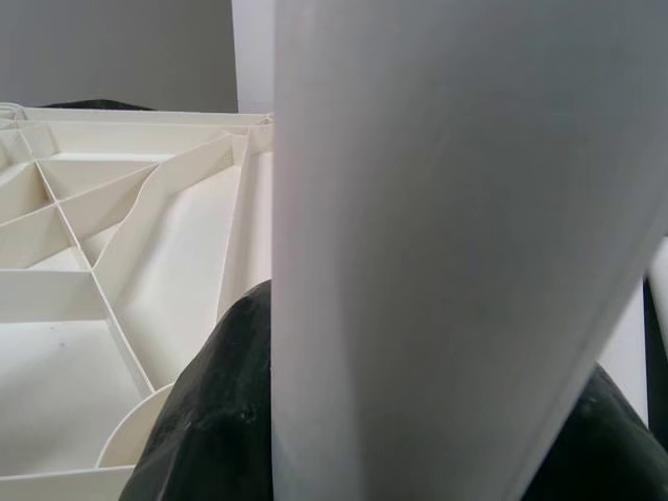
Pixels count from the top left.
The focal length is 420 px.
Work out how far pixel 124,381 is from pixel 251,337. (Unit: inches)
Best guess: 4.9 in.

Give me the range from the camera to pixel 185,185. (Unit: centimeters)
Somewhere near 33.3 cm.

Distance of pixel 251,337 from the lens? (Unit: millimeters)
That's 64 mm.

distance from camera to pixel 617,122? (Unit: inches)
Close to 1.7 in.

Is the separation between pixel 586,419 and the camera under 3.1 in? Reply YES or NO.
YES

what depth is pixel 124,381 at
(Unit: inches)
I'd say 6.4 in.

